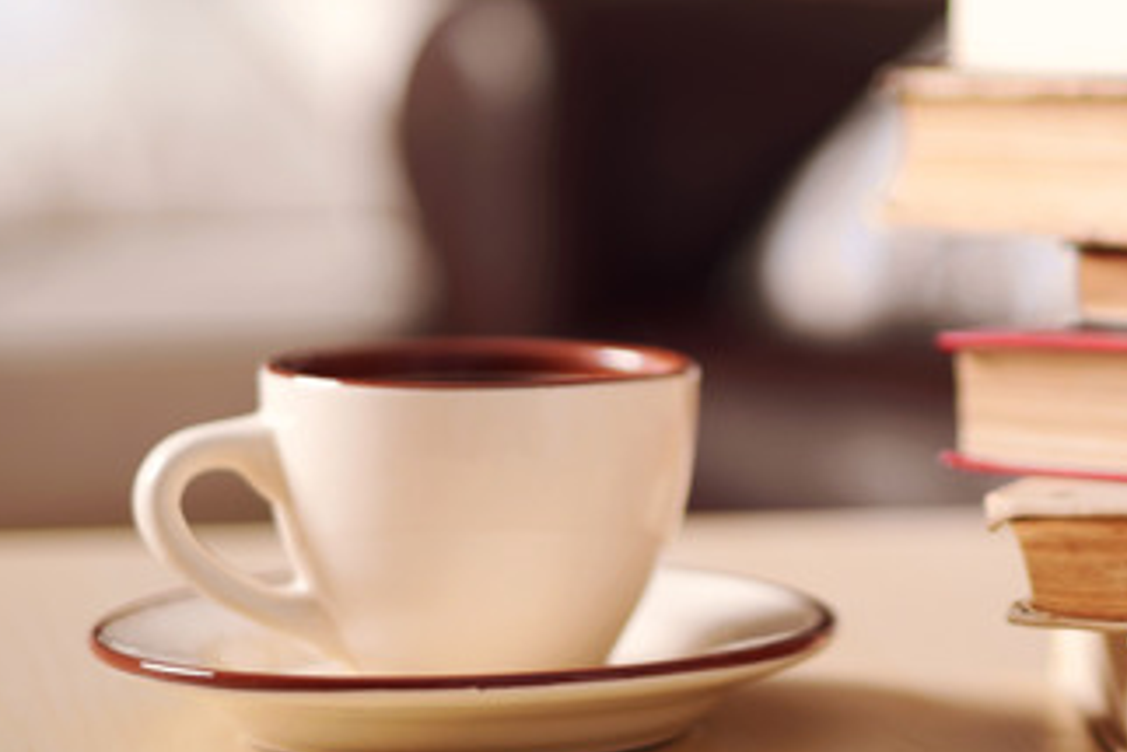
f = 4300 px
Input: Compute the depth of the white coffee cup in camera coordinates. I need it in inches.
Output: Maybe 31.4 in.
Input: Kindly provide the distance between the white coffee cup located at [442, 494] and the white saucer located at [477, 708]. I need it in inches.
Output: Around 1.6 in, point to point.
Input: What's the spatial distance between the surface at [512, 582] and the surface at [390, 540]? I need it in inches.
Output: Roughly 1.0 in in a straight line.
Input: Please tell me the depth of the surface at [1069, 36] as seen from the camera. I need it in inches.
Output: Approximately 35.1 in.
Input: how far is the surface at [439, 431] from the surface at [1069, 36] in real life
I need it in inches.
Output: 6.6 in
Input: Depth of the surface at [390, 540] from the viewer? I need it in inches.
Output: Somewhere near 31.6 in.
